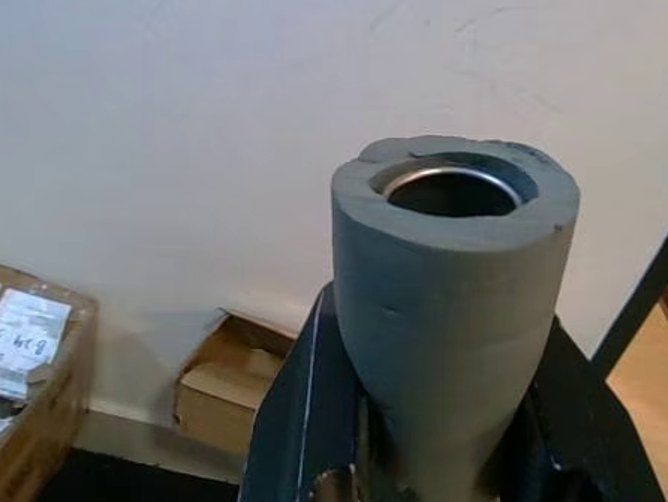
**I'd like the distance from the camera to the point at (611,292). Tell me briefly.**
About 73.6 centimeters from the camera.

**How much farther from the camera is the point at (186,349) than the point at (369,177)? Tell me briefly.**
Around 78.0 centimeters, I think.

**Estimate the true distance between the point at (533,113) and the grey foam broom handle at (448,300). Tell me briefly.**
The distance is about 61.5 centimeters.

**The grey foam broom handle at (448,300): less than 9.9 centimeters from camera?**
yes

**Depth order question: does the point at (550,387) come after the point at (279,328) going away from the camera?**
no

